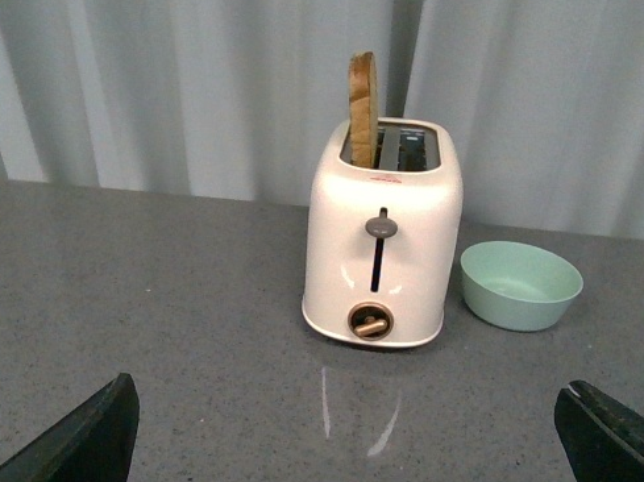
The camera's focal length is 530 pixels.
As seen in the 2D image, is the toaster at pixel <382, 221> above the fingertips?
Yes.
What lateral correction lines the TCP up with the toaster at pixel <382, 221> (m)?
Best guess: 0.06 m to the right.
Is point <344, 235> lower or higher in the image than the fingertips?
Point <344, 235> is higher in the image.
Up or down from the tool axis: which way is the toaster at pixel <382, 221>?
Move the gripper down.
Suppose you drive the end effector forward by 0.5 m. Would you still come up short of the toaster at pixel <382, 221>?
No.
